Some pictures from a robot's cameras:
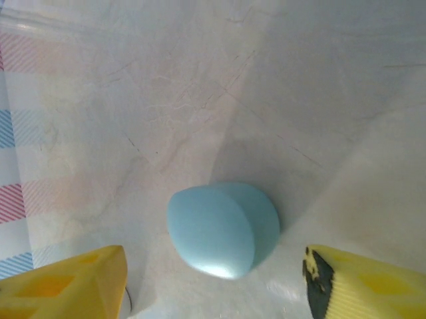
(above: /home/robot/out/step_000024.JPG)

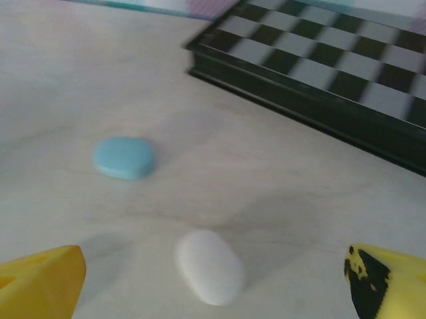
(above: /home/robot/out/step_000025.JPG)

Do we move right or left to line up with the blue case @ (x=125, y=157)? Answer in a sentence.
To center on the blue case @ (x=125, y=157), the arm must translate left.
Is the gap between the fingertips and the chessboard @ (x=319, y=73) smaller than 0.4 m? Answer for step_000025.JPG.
yep
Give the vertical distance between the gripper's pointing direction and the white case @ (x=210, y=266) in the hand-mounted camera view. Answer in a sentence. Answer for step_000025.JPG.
In tool coordinates, the vertical delta from the gripper's pointing axis to the white case @ (x=210, y=266) is 0.090 m down.
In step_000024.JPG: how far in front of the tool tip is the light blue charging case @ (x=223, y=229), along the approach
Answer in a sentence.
Counting only the direction the gripper points, the light blue charging case @ (x=223, y=229) is ahead of the jaw tips by 0.018 m.
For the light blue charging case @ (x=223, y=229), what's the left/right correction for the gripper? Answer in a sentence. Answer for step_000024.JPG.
With respect to the gripper tips, the lateral displacement of the light blue charging case @ (x=223, y=229) is 0.004 m right.
